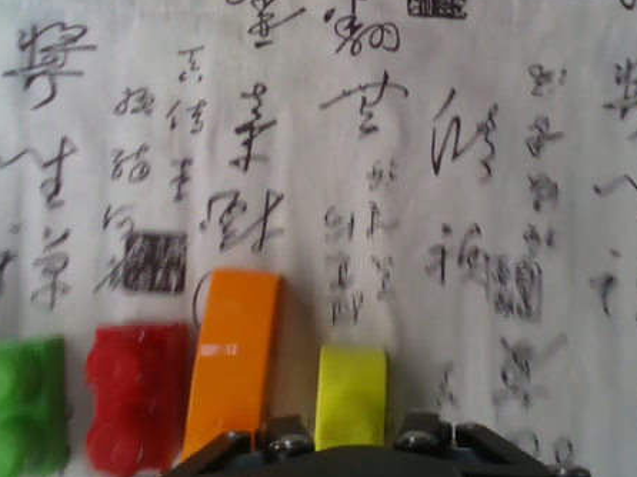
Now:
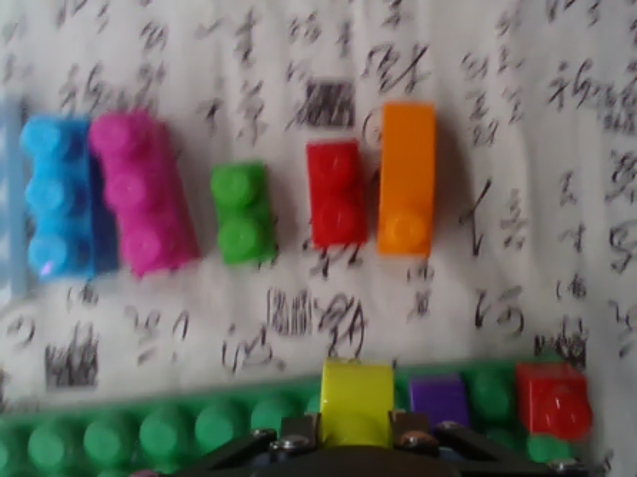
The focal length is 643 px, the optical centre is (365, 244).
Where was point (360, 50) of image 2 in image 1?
[199, 195]
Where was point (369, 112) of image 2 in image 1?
[204, 274]
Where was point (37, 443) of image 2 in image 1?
out of view
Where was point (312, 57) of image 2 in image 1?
[136, 202]
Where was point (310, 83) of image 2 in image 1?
[130, 235]
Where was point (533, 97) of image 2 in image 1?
[408, 267]
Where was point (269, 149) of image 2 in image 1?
[69, 318]
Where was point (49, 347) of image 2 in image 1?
out of view
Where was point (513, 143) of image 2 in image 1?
[381, 323]
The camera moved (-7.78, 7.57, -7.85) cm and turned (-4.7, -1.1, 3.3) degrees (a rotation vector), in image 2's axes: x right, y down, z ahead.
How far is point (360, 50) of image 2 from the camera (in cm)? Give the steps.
In image 1: (199, 195)
Lens distortion: small
With the camera's turn undone = (199, 195) rotated by (4.7, 1.1, -3.3) degrees = (207, 151)
Disparity in x = 207 - 360 = -153 px
Pixels from centre = 207 - 365 = -158 px
Depth = (focal length * move right - pixels from centre * move ahead) / disparity = (643 * (-7.78) - (-158) * (-7.85)) / (-153) = (-5002.54 - 1240.3) / (-153) = -6242.84 / (-153) = 40.8 cm
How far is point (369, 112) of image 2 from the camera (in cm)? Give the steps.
In image 1: (204, 274)
Lens distortion: small
With the camera's turn undone = (204, 274) rotated by (4.7, 1.1, -3.3) degrees = (218, 230)
Disparity in x = 218 - 369 = -151 px
Pixels from centre = 218 - 365 = -147 px
Depth = (focal length * move right - pixels from centre * move ahead) / disparity = (643 * (-7.78) - (-147) * (-7.85)) / (-151) = (-5002.54 - 1153.95) / (-151) = -6156.49 / (-151) = 40.8 cm
